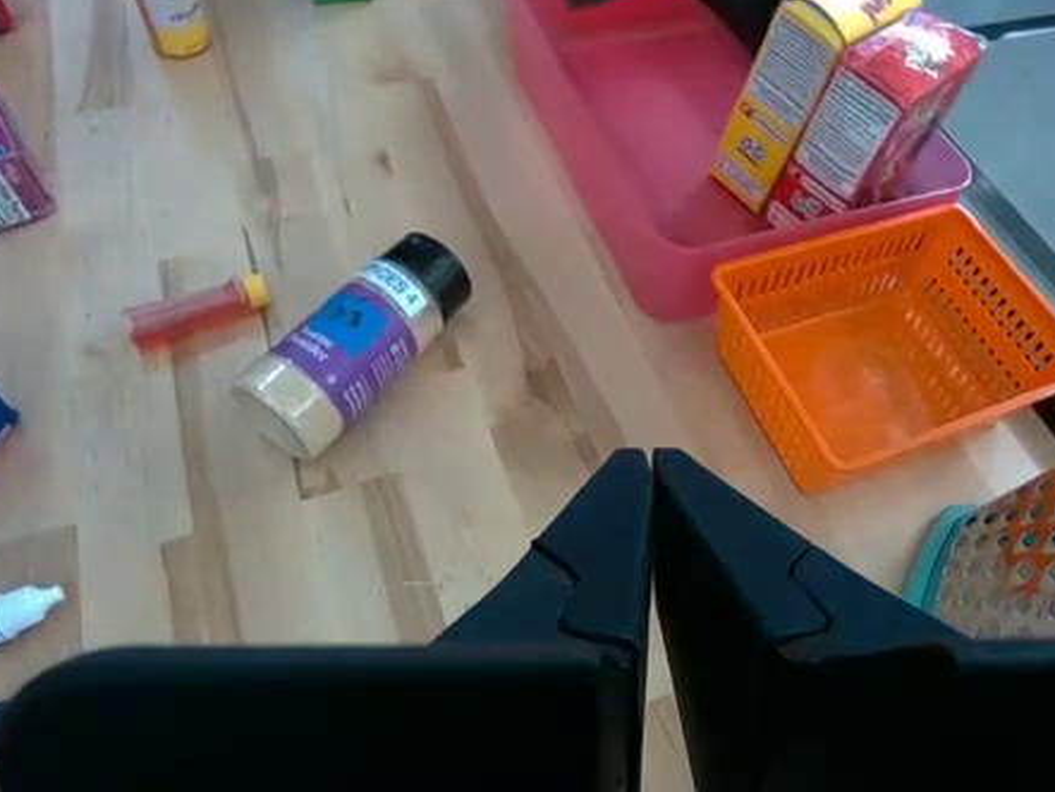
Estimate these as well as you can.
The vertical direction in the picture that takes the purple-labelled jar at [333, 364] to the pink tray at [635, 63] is up.
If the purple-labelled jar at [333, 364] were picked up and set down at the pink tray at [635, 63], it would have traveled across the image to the right.
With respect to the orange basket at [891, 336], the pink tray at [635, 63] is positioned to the left in the frame.
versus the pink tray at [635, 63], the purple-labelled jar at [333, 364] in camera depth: closer
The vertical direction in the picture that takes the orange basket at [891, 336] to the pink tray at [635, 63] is up.
